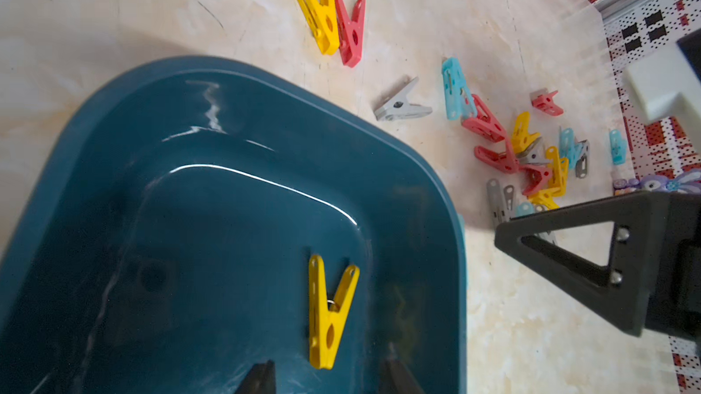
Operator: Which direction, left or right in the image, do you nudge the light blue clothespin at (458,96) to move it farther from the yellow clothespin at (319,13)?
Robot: Right
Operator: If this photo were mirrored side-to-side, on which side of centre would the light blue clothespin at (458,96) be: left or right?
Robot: Left
